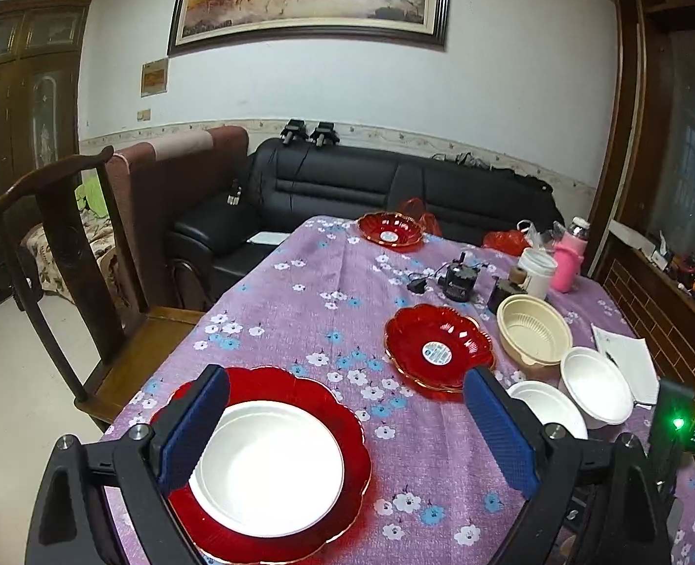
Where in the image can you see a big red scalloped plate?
(348, 422)
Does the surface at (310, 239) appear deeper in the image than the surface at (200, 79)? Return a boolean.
false
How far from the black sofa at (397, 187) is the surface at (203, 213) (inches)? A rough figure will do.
About 39 inches apart.
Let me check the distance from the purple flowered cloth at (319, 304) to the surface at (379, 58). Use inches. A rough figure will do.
Straight line: 64 inches.
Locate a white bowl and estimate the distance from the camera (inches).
(270, 461), 10 inches
